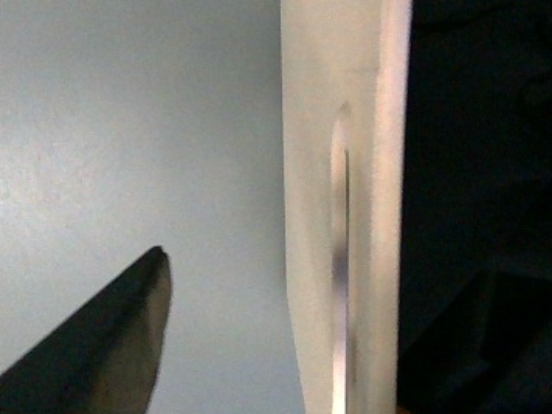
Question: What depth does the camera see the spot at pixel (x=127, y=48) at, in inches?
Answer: It's about 11.1in away.

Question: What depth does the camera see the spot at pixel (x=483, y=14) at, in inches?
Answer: It's about 9.9in away.

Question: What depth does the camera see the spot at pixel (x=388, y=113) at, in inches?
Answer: It's about 2.6in away.

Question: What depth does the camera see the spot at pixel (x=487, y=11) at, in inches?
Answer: It's about 9.9in away.

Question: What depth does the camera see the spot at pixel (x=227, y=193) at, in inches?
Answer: It's about 11.8in away.

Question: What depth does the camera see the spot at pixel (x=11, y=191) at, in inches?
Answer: It's about 11.5in away.

